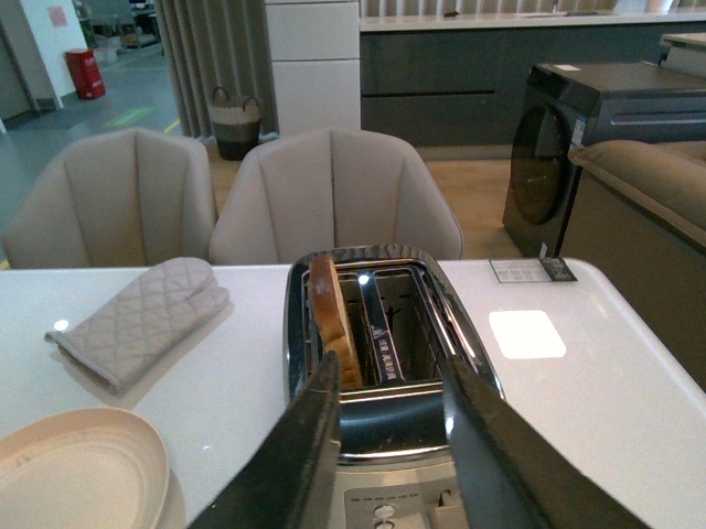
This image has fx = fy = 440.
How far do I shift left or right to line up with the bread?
Left by 0.030 m.

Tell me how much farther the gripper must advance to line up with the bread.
About 0.208 m.

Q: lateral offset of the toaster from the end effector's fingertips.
Right by 0.051 m.

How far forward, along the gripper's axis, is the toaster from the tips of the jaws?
About 0.293 m.

